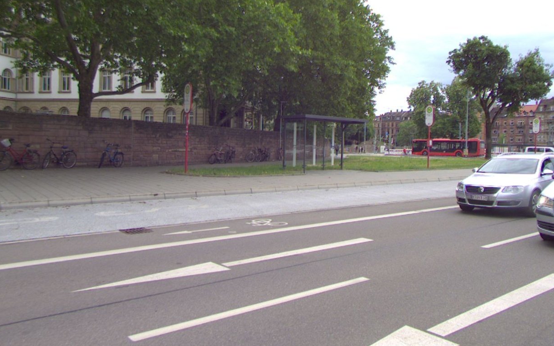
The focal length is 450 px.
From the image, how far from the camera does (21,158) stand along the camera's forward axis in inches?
660

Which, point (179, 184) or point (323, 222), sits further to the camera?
point (179, 184)

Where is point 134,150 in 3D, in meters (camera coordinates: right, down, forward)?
(-7.08, -1.06, 21.90)

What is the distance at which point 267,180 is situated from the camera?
16.5 metres

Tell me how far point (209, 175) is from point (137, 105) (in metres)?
38.3

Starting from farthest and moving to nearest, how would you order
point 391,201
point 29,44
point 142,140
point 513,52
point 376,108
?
1. point 376,108
2. point 513,52
3. point 29,44
4. point 142,140
5. point 391,201

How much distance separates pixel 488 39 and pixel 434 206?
3353cm

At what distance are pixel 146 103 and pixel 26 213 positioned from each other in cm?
4424

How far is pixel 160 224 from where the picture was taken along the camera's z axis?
9.05 metres

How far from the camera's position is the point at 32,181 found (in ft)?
43.9

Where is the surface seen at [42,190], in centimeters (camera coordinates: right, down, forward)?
(-619, 45, 1157)

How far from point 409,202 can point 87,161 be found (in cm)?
1377

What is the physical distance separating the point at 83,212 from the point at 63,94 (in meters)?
50.7

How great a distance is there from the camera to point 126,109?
52881 mm

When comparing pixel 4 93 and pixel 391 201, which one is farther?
pixel 4 93

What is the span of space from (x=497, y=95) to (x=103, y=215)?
132 ft

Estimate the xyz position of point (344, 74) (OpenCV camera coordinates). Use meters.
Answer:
(4.29, -6.10, 28.98)

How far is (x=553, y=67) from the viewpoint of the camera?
40016 millimetres

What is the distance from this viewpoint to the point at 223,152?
28.6 m

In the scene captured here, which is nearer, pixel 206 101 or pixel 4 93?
pixel 206 101

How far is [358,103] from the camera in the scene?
4737cm

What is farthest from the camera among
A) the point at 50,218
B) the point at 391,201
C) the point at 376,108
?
the point at 376,108

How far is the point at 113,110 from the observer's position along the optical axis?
173ft
